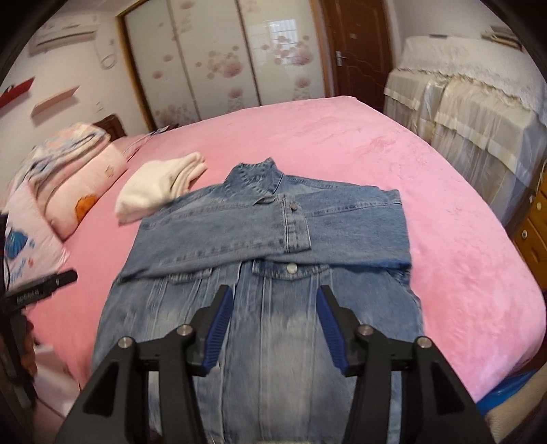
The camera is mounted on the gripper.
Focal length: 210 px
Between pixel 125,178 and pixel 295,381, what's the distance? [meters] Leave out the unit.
1.199
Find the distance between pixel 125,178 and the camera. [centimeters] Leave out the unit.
90.9
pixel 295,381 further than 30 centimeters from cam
No
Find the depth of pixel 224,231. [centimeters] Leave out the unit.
40.0
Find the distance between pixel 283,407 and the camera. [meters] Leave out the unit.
0.187
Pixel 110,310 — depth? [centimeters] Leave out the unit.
32.7
